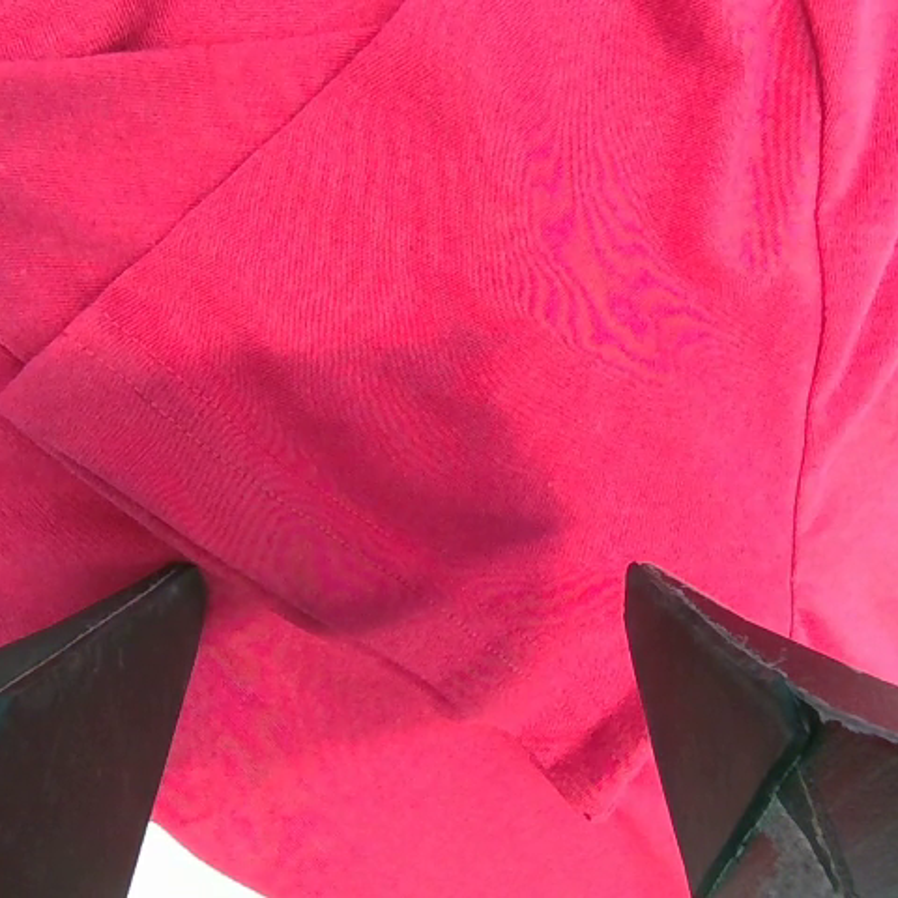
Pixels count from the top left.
Measure how far the red cloth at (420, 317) is from the gripper's fingertips. [inches] Just the number.
2.0
